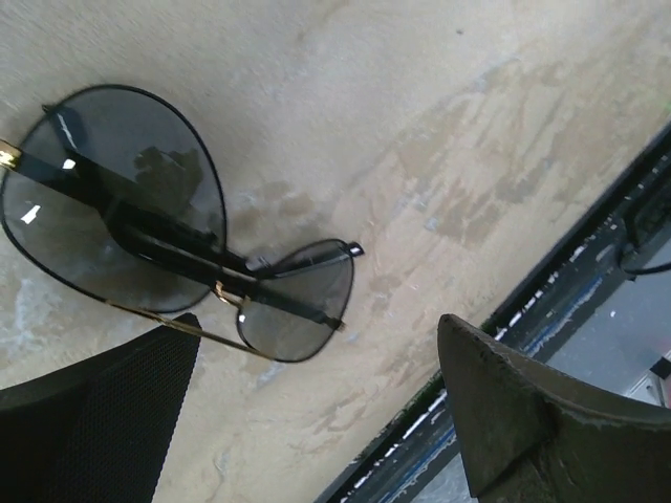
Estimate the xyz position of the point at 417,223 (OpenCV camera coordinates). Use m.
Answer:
(0.039, -0.016, 0.205)

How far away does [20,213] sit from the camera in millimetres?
116

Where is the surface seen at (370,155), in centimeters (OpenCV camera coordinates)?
(1.2, -4.1, 16.8)

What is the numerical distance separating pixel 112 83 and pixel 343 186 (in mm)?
88

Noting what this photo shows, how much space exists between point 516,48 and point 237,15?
0.407 feet

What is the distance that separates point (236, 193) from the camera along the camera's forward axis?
14.7cm

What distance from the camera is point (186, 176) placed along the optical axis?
0.440 ft

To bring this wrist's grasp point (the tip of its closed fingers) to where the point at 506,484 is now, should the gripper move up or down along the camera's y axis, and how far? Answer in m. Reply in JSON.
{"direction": "down", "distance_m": 0.027}

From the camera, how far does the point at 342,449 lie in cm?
29.4

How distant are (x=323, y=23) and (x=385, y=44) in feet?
0.09

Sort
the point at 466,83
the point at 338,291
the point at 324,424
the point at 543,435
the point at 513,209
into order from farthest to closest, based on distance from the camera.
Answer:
the point at 324,424, the point at 513,209, the point at 338,291, the point at 466,83, the point at 543,435

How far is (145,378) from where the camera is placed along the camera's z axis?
0.10 meters

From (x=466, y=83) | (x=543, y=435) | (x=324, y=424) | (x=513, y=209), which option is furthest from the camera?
(x=324, y=424)

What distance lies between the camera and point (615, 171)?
0.922ft

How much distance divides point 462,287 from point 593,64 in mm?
140

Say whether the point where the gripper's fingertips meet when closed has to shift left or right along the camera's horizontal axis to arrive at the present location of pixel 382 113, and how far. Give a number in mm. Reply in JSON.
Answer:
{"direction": "right", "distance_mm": 24}

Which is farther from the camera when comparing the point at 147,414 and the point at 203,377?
the point at 203,377

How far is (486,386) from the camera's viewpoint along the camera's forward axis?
0.334 ft

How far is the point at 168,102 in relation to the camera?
12.0cm

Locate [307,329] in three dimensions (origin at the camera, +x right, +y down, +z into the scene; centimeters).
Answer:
(-1.7, 3.7, 20.5)

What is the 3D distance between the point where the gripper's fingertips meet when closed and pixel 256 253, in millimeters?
40

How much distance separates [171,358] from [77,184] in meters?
0.06

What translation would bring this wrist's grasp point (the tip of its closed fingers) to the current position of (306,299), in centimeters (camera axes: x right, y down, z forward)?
(-0.8, -0.4, 4.4)

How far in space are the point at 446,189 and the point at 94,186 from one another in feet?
0.49

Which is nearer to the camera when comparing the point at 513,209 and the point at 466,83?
the point at 466,83

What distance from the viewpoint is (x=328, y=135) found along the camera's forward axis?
153mm

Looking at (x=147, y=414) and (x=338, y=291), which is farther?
(x=338, y=291)
